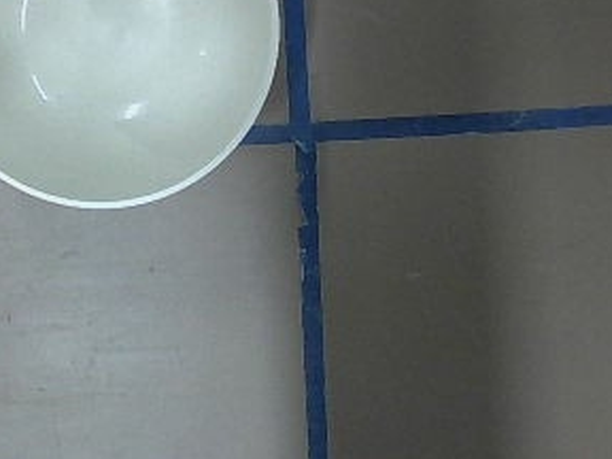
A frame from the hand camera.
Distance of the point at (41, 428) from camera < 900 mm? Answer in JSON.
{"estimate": true}
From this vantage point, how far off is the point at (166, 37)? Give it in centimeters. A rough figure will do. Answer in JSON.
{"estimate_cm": 46}
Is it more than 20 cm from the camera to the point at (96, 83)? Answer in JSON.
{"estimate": true}
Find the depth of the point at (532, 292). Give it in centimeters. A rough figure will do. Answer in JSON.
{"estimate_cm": 50}
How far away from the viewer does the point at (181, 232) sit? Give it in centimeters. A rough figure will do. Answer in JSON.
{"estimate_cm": 49}
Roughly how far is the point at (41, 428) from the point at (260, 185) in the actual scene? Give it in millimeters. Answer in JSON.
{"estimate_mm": 166}
